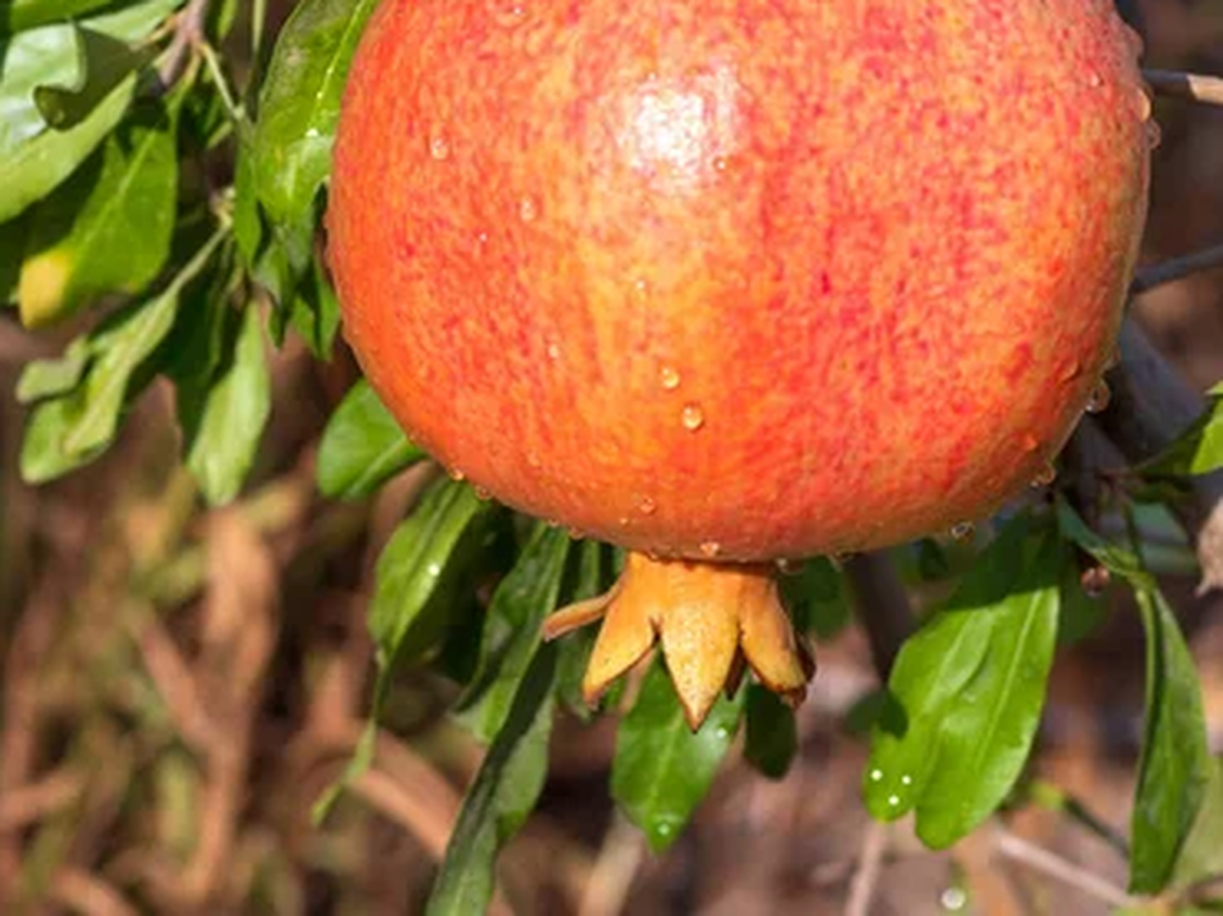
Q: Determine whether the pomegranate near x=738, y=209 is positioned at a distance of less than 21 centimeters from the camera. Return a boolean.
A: False
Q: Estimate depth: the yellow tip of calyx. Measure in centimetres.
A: 37.3 centimeters
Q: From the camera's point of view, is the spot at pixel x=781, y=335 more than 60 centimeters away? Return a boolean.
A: False
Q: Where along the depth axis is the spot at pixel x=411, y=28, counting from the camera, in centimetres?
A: 35.1 centimeters
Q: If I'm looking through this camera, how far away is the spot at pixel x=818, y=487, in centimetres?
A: 34.4 centimeters
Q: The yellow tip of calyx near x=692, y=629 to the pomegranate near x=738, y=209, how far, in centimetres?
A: 6.0 centimeters
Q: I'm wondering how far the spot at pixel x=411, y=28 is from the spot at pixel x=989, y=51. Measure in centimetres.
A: 6.1 centimeters
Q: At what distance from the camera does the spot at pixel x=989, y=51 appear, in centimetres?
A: 34.5 centimeters
